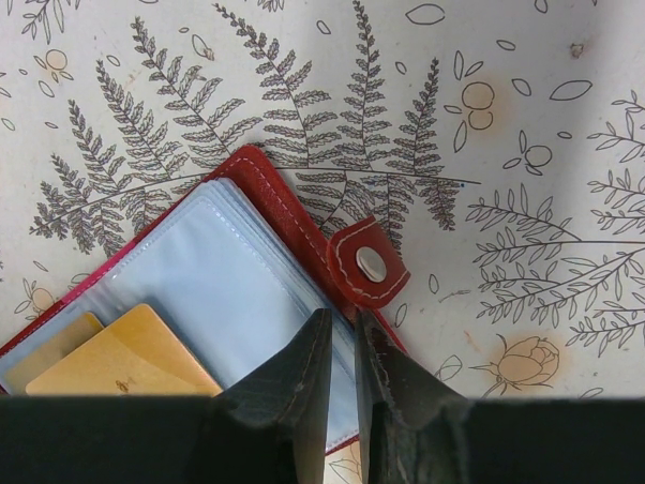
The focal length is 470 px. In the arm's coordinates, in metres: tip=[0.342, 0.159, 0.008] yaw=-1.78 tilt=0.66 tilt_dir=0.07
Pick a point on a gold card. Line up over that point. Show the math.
Gold card: at (86, 326)
Going straight down, the gripper lands at: (345, 314)
Gap right in the image ≈ -0.097 m
Gap up in the image ≈ -0.009 m
Image right, in the arm's axes = (cos(yaw), sin(yaw)) = (cos(-1.78), sin(-1.78)) = (-0.208, -0.978)
Image up, in the arm's axes = (-sin(yaw), cos(yaw)) = (0.978, -0.208)
Move = gap right * image right + gap up * image up = -0.097 * (-0.208, -0.978) + (-0.009) * (0.978, -0.208) = (0.011, 0.097) m
Target = tip + move = (0.342, 0.159) + (0.011, 0.097) = (0.353, 0.256) m
Distance to move = sqrt(0.011^2 + 0.097^2) = 0.098 m
Lined up before the move (within 0.02 m)? 0.098 >= 0.02, so no
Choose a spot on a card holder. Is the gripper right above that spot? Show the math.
Card holder: at (231, 265)
Going straight down, the gripper lands at: (345, 314)
Gap right in the image ≈ -0.036 m
Gap up in the image ≈ 0.017 m
Image right, in the arm's axes = (cos(yaw), sin(yaw)) = (cos(-1.78), sin(-1.78)) = (-0.208, -0.978)
Image up, in the arm's axes = (-sin(yaw), cos(yaw)) = (0.978, -0.208)
Move = gap right * image right + gap up * image up = -0.036 * (-0.208, -0.978) + 0.017 * (0.978, -0.208) = (0.024, 0.032) m
Target = tip + move = (0.342, 0.159) + (0.024, 0.032) = (0.366, 0.191) m
Distance to move = sqrt(0.024^2 + 0.032^2) = 0.040 m
Lined up (within 0.02 m)? 0.040 >= 0.02, so no
